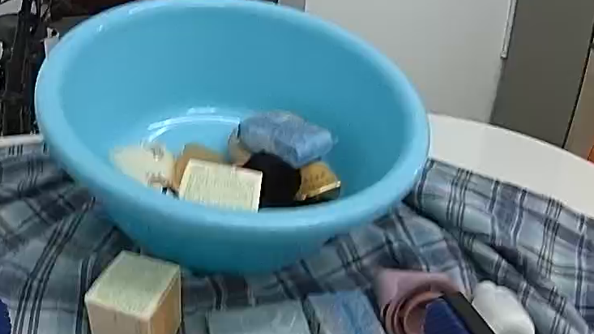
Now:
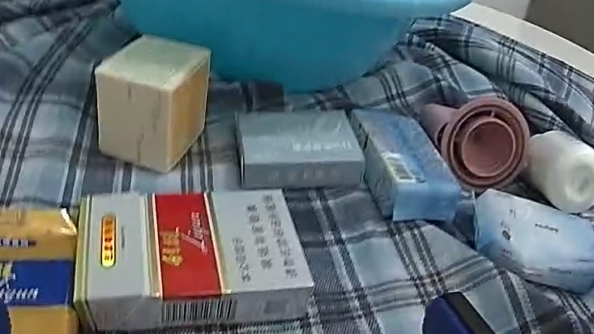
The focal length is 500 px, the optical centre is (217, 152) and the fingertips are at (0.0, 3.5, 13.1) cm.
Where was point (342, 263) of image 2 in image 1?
out of view
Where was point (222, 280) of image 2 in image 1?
out of view
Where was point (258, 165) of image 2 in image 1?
out of view
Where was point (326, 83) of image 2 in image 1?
[289, 262]
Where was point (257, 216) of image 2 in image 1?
out of view
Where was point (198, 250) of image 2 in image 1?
out of view
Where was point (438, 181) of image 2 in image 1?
out of view
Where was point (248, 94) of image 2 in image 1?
[217, 288]
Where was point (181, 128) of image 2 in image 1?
out of view
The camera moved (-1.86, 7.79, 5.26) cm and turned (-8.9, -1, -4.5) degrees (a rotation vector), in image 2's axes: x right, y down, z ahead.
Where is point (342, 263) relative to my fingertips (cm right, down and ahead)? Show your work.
Match in image 1: out of view, so can't triangulate
Depth ≈ 22.4 cm
Right of the camera ≈ 5.8 cm
Down from the camera ≈ 5.2 cm
From the fingertips = (right, down, depth) - fingertips = (5.8, 5.2, 22.4) - (0.0, 3.5, 13.1) = (5.8, 1.7, 9.3) cm
Between the fingers? no
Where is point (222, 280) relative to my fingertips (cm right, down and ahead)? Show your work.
Match in image 1: out of view, so can't triangulate
Depth ≈ 18.2 cm
Right of the camera = (x - centre x) × depth / focal length = (222 - 217) × 18.2 / 500 = 0.2 cm
Down from the camera = (y - centre y) × depth / focal length = (280 - 152) × 18.2 / 500 = 4.7 cm
From the fingertips = (right, down, depth) - fingertips = (0.2, 4.7, 18.2) - (0.0, 3.5, 13.1) = (0.2, 1.2, 5.1) cm
Between the fingers? no
